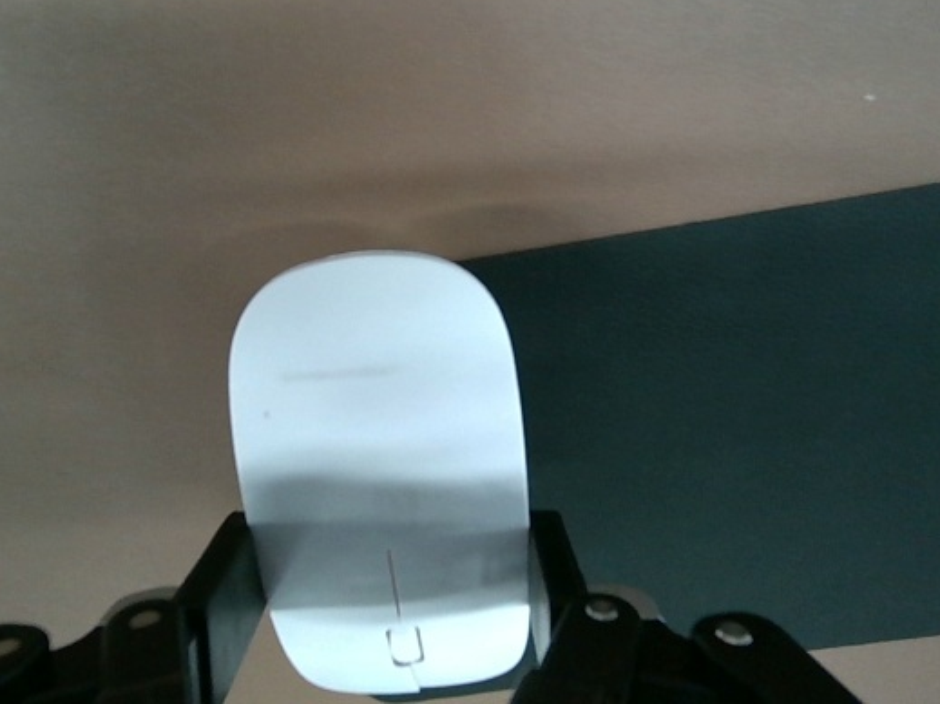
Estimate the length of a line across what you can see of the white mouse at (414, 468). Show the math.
Real size ≈ 6.0 cm
Endpoints: (242, 490), (526, 455)
Apparent size = sqrt((526 - 242)^2 + (490 - 455)^2) = 286 px
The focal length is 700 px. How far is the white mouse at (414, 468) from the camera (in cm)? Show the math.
Depth = focal length * real size / apparent size = 700 * 6.0 / 286 = 14.7 cm
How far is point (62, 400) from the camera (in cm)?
19.9
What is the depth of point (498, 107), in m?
0.17
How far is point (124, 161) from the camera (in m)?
0.17
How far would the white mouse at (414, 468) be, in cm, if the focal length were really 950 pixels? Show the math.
Depth = focal length * real size / apparent size = 950 * 6.0 / 286 = 19.9 cm
